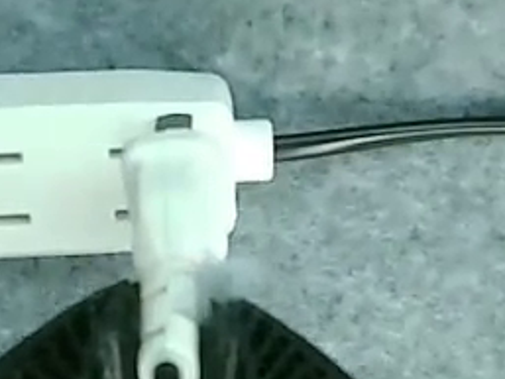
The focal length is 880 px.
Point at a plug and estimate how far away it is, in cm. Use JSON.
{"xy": [36, 140], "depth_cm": 15.0}
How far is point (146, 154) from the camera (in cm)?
13.3
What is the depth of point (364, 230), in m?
0.178
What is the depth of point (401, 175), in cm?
17.3
